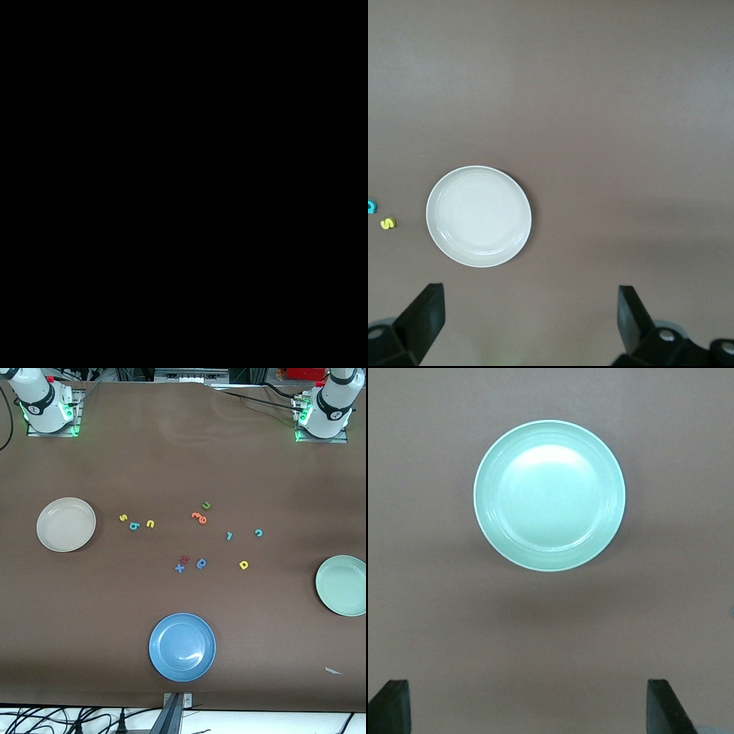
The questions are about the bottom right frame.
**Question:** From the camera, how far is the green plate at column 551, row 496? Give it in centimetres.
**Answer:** 54.1 cm

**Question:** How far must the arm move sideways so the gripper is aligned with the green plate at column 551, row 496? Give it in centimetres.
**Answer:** right by 0.5 cm

